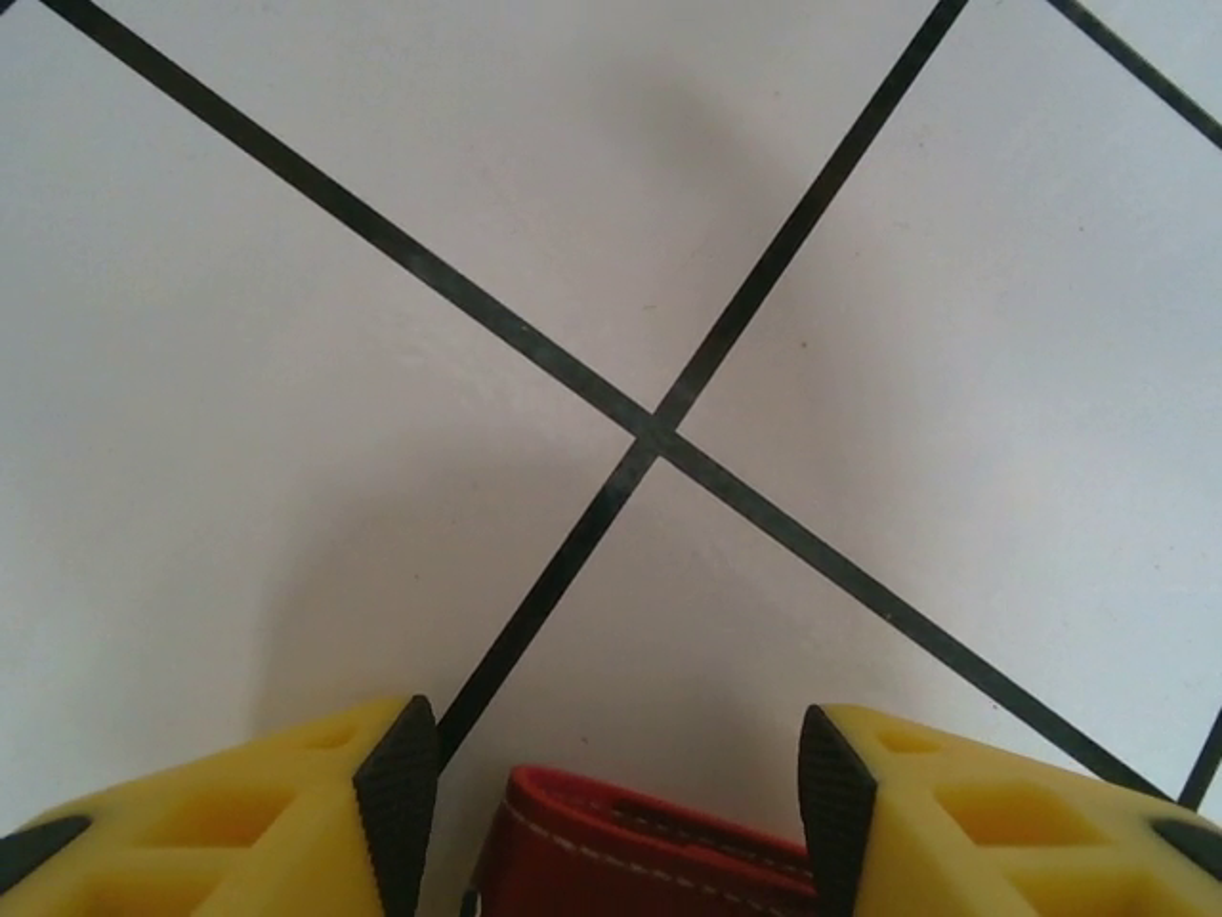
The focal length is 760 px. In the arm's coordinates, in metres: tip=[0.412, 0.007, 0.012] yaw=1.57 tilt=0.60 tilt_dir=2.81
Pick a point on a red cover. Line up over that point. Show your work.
Red cover: at (579, 849)
Where the gripper would land: (607, 725)
Gap right in the image ≈ -0.006 m
Gap up in the image ≈ -0.011 m
Image right, in the arm's axes = (cos(yaw), sin(yaw)) = (cos(1.57), sin(1.57)) = (0.001, 1.000)
Image up, in the arm's axes = (-sin(yaw), cos(yaw)) = (-1.000, 0.001)
Move = gap right * image right + gap up * image up = -0.006 * (0.001, 1.000) + (-0.011) * (-1.000, 0.001) = (0.011, -0.006) m
Target = tip + move = (0.412, 0.007) + (0.011, -0.006) = (0.423, 0.001) m
Distance to move = sqrt(0.011^2 + (-0.006)^2) = 0.013 m
Lined up before moving (within 0.02 m)? 0.013 < 0.02, so yes
